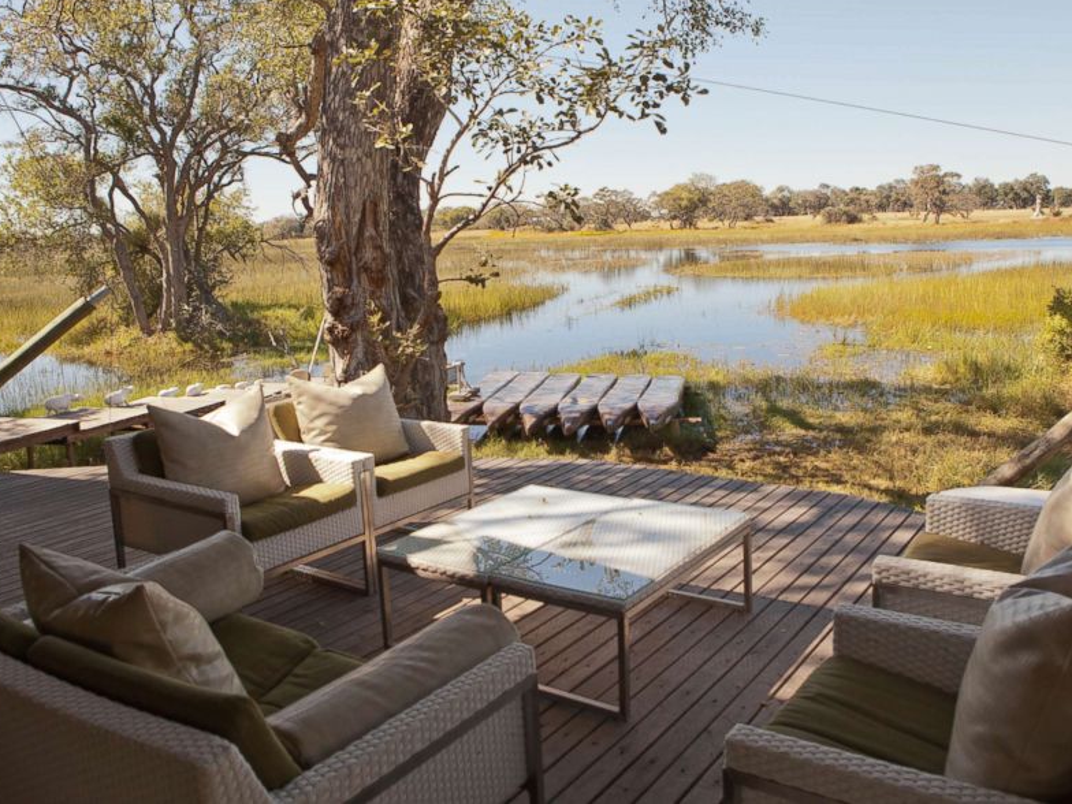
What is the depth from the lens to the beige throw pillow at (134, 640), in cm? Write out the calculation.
Opposite edges: (43, 619), (246, 696)
Real size across the view ~ 37.9 cm
Size in pixels = sqrt((246 - 43)**2 + (696 - 619)**2) = 217 px
Focal length ~ 870 px
Depth = focal length * real size / size in pixels = 870 * 37.9 / 217 = 151.9 cm
